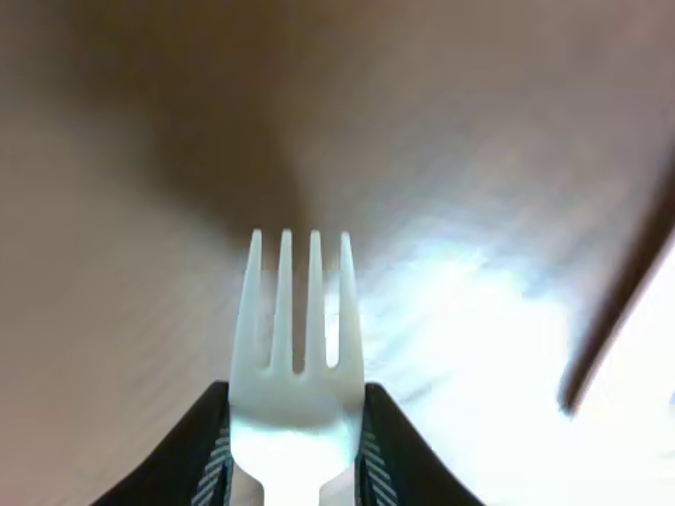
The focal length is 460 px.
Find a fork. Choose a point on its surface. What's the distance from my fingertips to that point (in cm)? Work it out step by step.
Where the fingertips would meet: at (291, 418), depth ≈ 9.5 cm
Fork: at (294, 409), depth ≈ 9.0 cm
Ahead = object depth - fingertip depth = 9.0 - 9.5 = -0.5 cm
Right of the fingertips ≈ 0.1 cm
Down from the fingertips ≈ -0.3 cm
Distance = √(ahead² + right² + down²) = √((-0.5)² + 0.1² + (-0.3)²) = 0.6 cm
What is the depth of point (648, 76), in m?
0.10
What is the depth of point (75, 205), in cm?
12.0
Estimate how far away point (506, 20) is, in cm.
9.7
